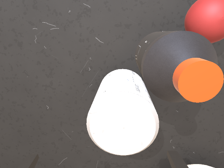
Query: Depth check: which is nearer the camera, the bottle at 178,67 or pixel 4,56?
Result: The nearer one is the bottle at 178,67.
Query: Depth check: which is nearer the camera, pixel 56,111 or the can at 122,114?
Result: The nearer one is the can at 122,114.
Query: Depth check: which is nearer the camera, the ball at 206,19 or pixel 192,129?
Result: The nearer one is the ball at 206,19.
Query: Depth check: which is nearer the camera, pixel 208,34 or pixel 27,15?
Result: The nearer one is pixel 208,34.
Query: Depth check: which is nearer the camera, pixel 210,64 or pixel 209,117?
Result: The nearer one is pixel 210,64.
Query: In three-dimensional space, how far apart are the ball at 206,19 and the can at 122,114 in cm?
Result: Roughly 14.0 centimeters in a straight line.
